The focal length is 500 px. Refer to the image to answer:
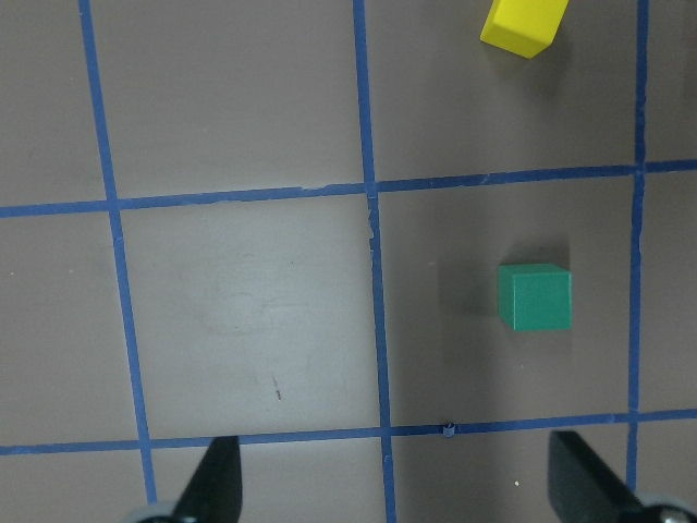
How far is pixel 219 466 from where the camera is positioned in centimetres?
12.7

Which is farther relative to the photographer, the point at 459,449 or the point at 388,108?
the point at 459,449

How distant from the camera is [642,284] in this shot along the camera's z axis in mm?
469

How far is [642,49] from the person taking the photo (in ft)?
1.430

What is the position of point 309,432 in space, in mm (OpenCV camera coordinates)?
(-43, 170, 499)

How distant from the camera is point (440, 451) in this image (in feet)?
1.639

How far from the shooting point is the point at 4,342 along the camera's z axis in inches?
19.28

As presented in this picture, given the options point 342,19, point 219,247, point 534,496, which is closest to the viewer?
point 342,19

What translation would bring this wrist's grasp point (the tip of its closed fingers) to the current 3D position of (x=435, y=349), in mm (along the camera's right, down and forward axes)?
(66, 26, 322)

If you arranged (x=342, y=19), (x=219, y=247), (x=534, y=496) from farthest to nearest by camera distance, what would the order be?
(x=534, y=496), (x=219, y=247), (x=342, y=19)

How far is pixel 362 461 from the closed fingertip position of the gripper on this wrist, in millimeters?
371

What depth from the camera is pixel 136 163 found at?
0.460m

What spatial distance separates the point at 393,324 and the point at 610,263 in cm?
20.8

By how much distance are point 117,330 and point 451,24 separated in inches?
16.44

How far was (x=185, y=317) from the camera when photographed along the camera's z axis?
1.583 ft

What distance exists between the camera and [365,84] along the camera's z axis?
445mm

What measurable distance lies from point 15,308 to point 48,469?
16.8 cm

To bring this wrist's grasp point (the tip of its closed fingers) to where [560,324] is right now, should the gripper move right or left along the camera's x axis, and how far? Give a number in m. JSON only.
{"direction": "right", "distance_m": 0.164}

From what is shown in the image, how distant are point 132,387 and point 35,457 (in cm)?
13.0

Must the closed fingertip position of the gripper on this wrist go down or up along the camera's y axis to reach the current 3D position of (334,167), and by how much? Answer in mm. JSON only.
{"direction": "up", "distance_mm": 143}

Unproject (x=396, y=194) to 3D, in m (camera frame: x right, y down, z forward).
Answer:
(0.040, -0.060, 0.460)

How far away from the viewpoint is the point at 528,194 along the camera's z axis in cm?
45.8

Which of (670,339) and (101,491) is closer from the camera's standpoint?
(670,339)

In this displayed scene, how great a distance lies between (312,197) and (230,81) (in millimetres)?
125

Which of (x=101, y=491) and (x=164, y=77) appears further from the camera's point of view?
(x=101, y=491)

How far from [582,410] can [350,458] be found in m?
0.232

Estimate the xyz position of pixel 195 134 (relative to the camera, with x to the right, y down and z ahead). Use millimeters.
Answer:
(-142, -114, 455)
